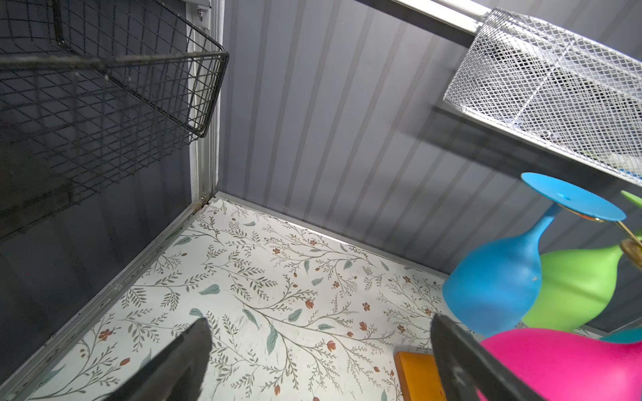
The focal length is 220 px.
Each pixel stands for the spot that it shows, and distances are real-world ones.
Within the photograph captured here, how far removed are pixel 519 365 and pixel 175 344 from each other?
21.5 centimetres

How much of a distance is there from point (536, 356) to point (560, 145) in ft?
0.999

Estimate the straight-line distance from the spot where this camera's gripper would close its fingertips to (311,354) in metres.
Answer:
0.315

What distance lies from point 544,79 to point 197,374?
1.372ft

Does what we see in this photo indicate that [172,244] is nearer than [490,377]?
No

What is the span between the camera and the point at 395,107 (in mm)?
431

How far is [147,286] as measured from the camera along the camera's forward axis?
0.356 metres

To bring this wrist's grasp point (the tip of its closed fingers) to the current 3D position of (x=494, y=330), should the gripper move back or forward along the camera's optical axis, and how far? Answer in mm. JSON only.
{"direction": "forward", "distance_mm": 168}

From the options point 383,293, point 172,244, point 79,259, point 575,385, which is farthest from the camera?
point 383,293

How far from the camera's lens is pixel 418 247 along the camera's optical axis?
0.596m

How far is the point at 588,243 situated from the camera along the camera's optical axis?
0.510 meters

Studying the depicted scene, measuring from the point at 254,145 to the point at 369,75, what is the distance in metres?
0.281

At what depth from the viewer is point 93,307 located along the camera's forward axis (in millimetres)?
339

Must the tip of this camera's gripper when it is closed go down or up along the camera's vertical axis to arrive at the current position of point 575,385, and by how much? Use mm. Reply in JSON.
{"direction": "down", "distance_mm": 56}

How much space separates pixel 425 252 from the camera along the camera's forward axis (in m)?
0.601

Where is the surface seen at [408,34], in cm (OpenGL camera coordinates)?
(14.4, 25.7, -37.1)

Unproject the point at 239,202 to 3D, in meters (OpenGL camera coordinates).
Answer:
(-0.209, -0.003, -0.579)

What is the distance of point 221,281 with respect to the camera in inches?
15.75

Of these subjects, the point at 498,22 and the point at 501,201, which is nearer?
the point at 498,22

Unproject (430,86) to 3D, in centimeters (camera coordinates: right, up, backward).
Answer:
(19.7, 19.2, -40.4)

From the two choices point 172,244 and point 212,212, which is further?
point 212,212

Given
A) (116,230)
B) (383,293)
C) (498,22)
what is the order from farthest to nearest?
1. (383,293)
2. (116,230)
3. (498,22)

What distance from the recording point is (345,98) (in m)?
0.438

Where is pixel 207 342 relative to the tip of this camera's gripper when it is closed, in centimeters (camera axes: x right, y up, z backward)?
(-4.5, -0.3, 0.3)

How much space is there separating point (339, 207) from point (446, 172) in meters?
0.250

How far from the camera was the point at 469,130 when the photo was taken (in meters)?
0.430

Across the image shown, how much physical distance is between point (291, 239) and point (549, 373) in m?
0.436
